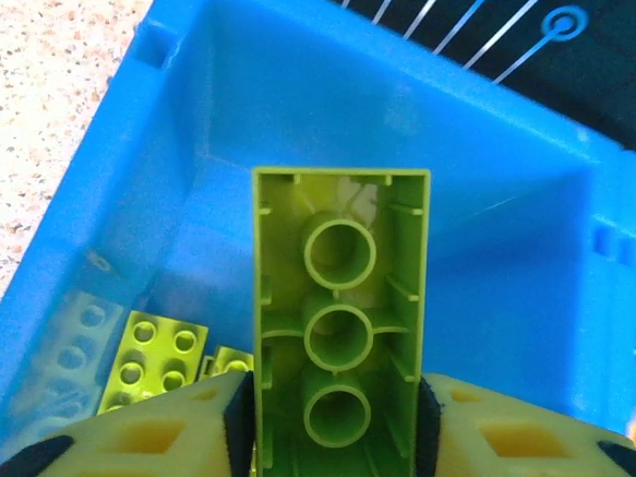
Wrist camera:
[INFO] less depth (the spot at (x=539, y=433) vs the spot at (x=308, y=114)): spot at (x=539, y=433)
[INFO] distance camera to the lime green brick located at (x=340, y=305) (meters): 0.084
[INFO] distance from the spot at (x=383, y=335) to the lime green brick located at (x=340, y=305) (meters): 0.017
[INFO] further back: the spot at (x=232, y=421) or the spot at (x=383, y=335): spot at (x=383, y=335)
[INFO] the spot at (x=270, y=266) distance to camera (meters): 0.091
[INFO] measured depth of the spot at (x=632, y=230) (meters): 0.136
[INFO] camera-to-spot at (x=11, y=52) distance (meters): 0.202
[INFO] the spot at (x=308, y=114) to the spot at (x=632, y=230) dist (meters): 0.117
